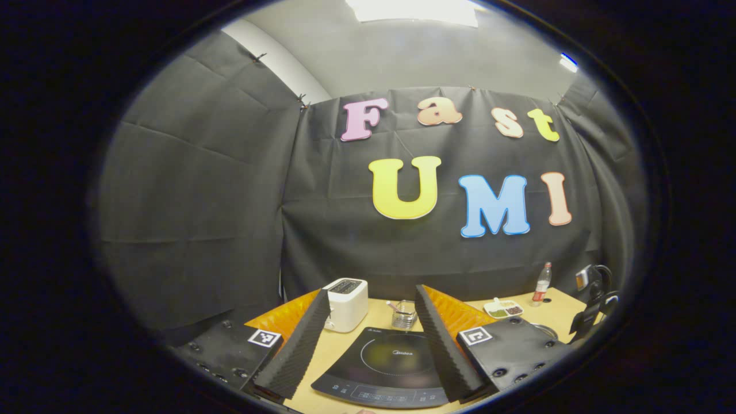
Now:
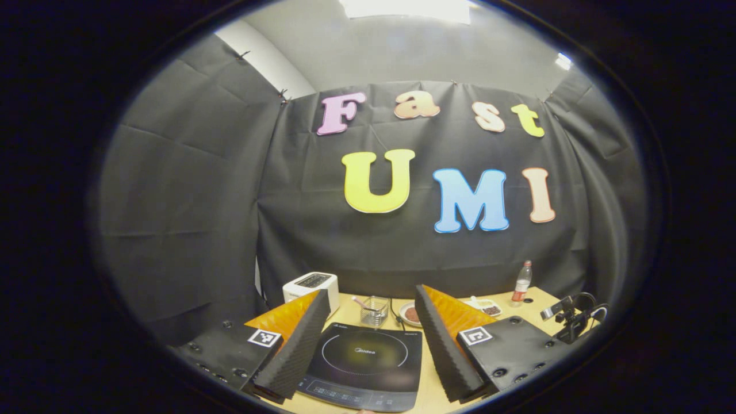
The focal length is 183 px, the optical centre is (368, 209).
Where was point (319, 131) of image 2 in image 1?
[344, 137]
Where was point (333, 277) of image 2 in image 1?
[364, 283]
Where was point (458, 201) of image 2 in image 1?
[483, 206]
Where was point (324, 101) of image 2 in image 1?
[346, 107]
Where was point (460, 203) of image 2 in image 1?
[484, 208]
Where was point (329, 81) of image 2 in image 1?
[345, 87]
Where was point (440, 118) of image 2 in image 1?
[462, 125]
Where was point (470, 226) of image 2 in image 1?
[494, 231]
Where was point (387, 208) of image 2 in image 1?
[416, 214]
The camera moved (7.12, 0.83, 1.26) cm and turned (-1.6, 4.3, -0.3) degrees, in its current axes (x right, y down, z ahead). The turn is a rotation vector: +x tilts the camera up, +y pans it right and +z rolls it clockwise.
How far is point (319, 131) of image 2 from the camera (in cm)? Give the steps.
Same point in image 1: (344, 137)
Lens distortion: too large to triangulate
Estimated depth ~ 97.4 cm
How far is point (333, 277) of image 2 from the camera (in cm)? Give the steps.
Same point in image 1: (364, 283)
Lens distortion: too large to triangulate
Estimated depth ~ 67.9 cm
